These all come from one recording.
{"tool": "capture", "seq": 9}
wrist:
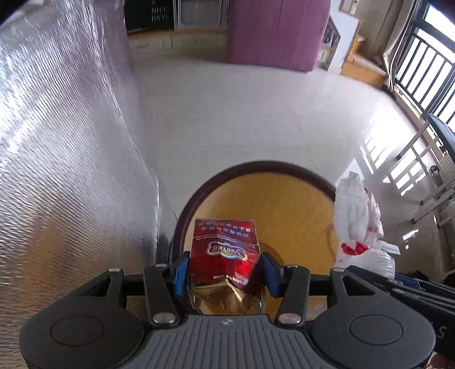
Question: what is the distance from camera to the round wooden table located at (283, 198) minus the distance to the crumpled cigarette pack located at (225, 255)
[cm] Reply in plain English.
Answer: by 20.1 centimetres

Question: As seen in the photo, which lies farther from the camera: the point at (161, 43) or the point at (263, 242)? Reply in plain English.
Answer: The point at (161, 43) is further.

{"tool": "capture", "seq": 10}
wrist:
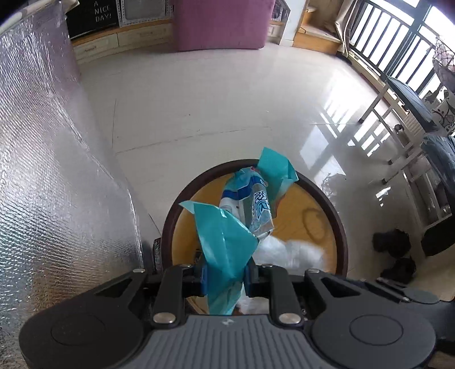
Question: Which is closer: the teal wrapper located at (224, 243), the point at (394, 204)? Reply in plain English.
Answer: The teal wrapper located at (224, 243) is the nearer one.

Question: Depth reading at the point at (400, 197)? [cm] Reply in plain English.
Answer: The depth is 99.7 centimetres.

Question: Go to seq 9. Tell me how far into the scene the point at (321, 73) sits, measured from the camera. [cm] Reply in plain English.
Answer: The point at (321, 73) sits about 151.2 centimetres away.

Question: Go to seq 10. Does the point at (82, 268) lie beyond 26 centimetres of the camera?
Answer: no

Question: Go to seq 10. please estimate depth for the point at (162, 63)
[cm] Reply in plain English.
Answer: Somewhere near 118.9 centimetres.

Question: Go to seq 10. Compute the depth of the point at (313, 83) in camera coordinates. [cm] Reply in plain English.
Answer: Depth: 130.4 centimetres.

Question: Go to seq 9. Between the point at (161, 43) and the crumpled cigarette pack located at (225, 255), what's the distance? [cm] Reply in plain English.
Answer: 191.5 centimetres or so.

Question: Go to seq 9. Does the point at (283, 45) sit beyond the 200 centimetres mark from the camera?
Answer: no

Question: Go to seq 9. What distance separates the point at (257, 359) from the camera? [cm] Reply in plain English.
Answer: Roughly 4.8 centimetres.

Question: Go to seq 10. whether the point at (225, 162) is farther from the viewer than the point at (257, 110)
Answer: no

